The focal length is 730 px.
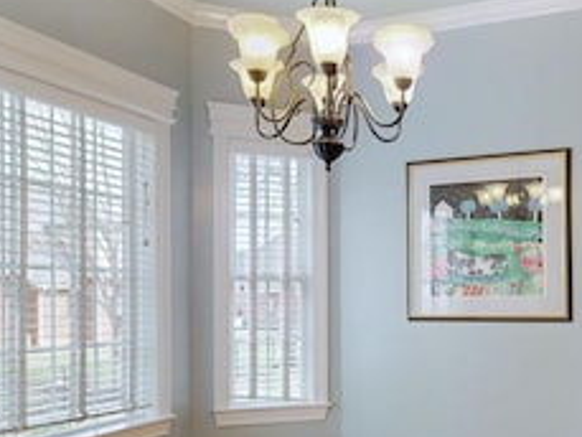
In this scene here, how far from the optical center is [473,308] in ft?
12.2

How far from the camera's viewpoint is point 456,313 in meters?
3.75

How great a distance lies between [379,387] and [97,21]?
228 cm

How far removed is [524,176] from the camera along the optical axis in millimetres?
3626

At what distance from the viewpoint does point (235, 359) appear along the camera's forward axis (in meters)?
3.95

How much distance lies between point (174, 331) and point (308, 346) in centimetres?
76

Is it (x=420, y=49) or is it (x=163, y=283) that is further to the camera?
(x=163, y=283)

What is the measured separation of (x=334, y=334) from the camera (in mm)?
4075

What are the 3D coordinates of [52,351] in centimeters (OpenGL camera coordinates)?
(-97, -57, -312)

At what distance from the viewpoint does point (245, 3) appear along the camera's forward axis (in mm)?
3955

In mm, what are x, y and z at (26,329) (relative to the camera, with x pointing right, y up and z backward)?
(-1022, -451, -3002)

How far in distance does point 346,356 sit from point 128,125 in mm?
1669

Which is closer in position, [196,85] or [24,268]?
[24,268]

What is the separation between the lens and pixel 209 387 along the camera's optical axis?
152 inches

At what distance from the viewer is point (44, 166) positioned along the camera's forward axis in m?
3.13

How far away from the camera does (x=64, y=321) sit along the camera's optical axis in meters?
3.19

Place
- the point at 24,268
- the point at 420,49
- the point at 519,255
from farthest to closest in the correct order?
the point at 519,255 → the point at 24,268 → the point at 420,49

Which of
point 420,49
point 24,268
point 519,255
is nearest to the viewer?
point 420,49

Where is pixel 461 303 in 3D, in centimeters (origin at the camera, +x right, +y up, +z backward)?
(91, -45, -374)

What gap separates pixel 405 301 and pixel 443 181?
676mm

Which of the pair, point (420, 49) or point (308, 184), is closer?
point (420, 49)

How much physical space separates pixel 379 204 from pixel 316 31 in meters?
2.05

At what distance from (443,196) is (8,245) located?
2.09 metres
